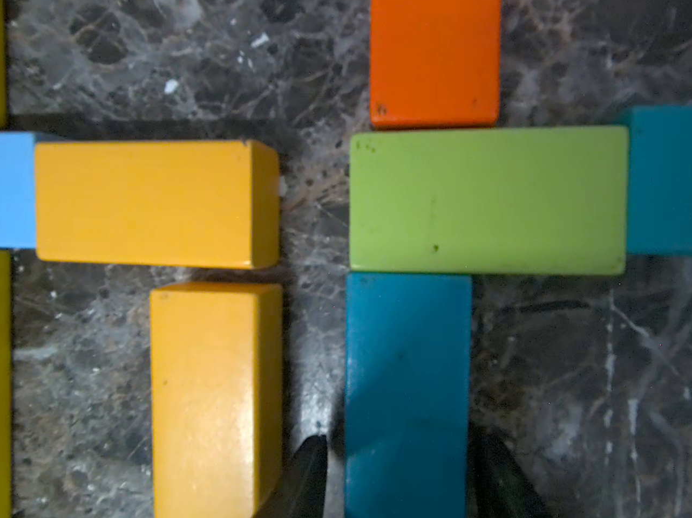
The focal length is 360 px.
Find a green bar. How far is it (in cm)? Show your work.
Location: (506, 200)
Endpoints: (350, 197), (626, 201)
Apparent span = √((626 − 350)² + (201 − 197)²) = 276 px
True span ≈ 6.0 cm
Distance from the camera = focal length × true span ÷ apparent span = 360 × 6.0 ÷ 276 = 7.8 cm
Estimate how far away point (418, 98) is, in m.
0.082
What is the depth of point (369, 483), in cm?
8.5
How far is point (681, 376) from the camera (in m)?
0.091
